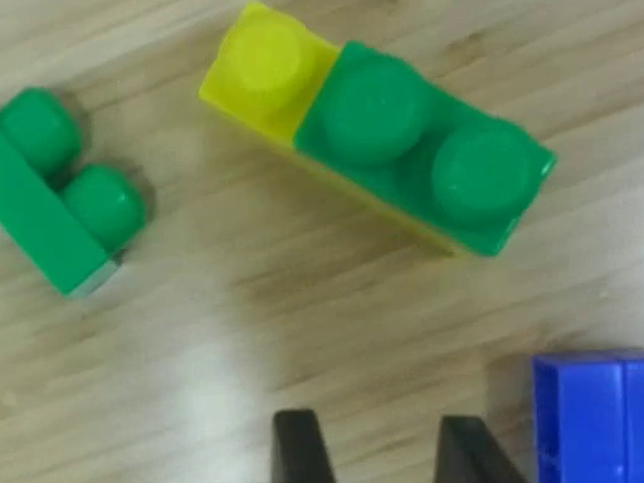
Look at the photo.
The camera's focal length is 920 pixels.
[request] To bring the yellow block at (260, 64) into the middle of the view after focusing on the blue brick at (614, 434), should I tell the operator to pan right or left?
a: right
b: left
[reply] b
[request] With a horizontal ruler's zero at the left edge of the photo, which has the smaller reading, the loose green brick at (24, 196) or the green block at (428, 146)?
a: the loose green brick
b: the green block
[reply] a
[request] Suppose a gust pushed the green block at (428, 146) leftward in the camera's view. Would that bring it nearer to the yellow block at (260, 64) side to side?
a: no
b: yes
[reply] b
